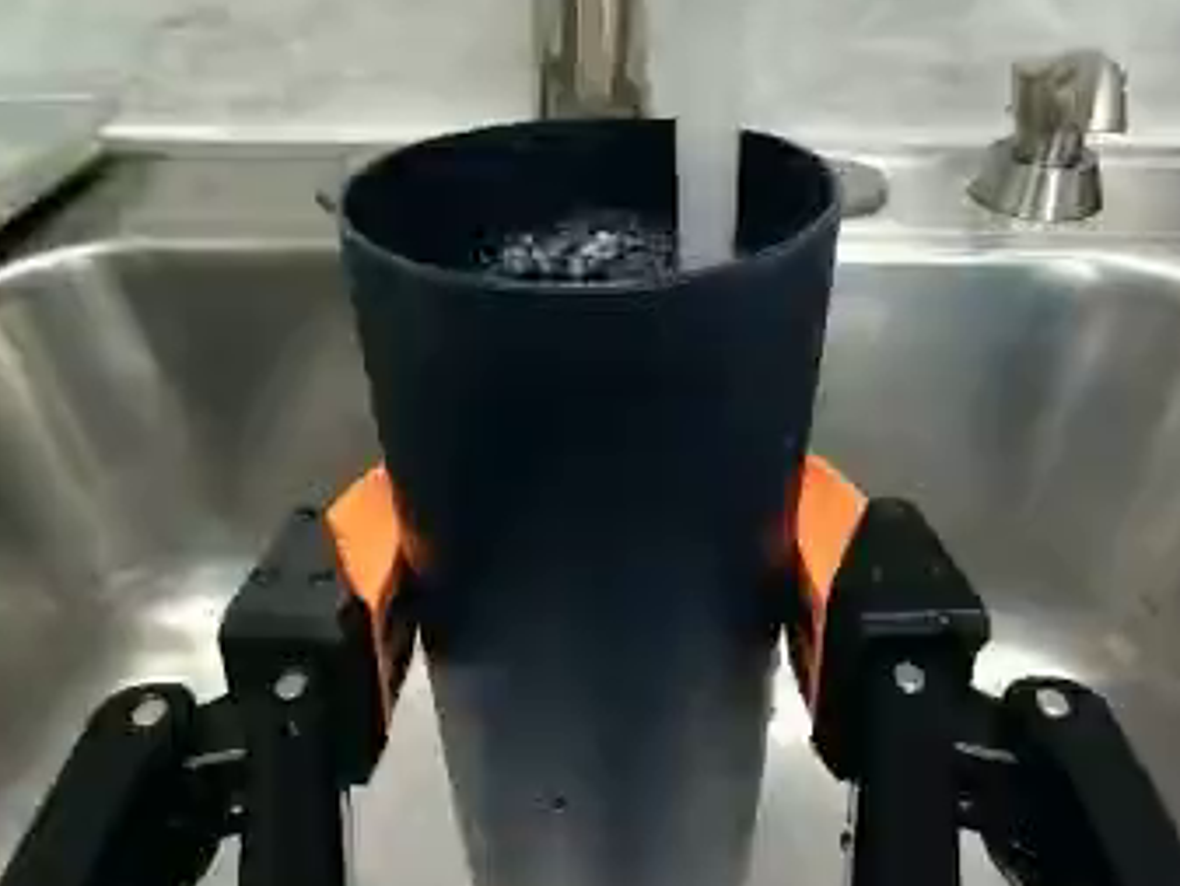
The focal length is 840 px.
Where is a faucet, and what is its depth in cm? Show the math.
Position in the image: (1069, 96)
Opposite edges: (1028, 219), (1079, 51)
Size in the image = sqrt((1079 - 1028)**2 + (219 - 51)**2) = 176 px
True size ~ 7.1 cm
Distance = focal length * true size / size in the image = 840 * 7.1 / 176 = 33.9 cm
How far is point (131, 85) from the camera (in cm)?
46.6
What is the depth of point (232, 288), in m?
0.379
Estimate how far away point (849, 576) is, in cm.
13.4
